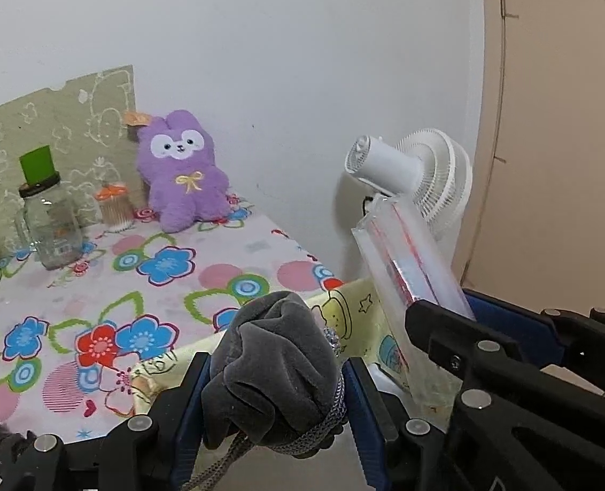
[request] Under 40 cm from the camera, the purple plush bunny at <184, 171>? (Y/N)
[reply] N
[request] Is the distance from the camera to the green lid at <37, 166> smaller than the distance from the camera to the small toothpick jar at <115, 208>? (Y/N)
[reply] Y
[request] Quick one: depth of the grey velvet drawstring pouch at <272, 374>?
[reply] ~8.6 cm
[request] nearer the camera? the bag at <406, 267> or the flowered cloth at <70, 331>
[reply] the bag
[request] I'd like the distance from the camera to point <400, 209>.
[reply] ~15.6 cm
